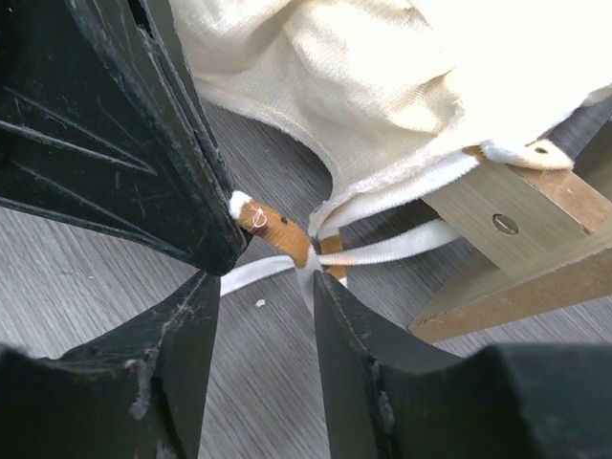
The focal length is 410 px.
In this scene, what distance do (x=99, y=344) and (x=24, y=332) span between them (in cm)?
16.2

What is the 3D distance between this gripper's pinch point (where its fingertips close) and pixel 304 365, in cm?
8.6

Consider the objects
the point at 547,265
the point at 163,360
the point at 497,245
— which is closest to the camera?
the point at 163,360

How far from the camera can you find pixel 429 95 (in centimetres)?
13.1

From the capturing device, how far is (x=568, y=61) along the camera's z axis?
4.95 inches

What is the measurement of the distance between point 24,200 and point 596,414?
0.125 m

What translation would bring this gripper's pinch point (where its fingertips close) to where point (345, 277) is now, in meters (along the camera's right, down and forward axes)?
(0.037, 0.010, 0.085)

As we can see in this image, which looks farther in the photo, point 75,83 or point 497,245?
point 497,245

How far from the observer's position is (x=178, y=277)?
221mm

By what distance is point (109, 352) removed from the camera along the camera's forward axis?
70 mm

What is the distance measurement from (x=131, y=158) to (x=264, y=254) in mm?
135

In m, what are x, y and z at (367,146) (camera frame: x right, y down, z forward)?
(0.023, -0.032, 0.162)

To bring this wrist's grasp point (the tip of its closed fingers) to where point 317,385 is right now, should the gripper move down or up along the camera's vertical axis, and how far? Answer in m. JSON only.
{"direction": "down", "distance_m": 0.063}

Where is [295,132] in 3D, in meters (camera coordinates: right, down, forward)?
(-0.005, -0.047, 0.200)

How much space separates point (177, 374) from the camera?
0.081 meters

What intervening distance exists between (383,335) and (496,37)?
3.66 inches

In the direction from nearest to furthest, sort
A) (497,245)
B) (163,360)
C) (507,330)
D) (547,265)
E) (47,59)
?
1. (163,360)
2. (47,59)
3. (547,265)
4. (497,245)
5. (507,330)

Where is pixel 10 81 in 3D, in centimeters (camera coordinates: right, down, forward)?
(-7.3, -3.7, 9.6)

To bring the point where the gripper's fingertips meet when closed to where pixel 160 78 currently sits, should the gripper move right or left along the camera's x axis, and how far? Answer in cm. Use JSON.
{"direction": "left", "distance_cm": 2.0}

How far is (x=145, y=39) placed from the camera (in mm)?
95

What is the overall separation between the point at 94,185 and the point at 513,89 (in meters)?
0.121

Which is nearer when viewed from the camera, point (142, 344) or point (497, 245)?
point (142, 344)

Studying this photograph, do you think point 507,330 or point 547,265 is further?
point 507,330

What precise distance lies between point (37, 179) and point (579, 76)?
0.160m

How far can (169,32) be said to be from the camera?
106mm

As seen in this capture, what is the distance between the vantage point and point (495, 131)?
11.7 centimetres

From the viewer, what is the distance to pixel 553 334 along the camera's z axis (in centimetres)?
24.5
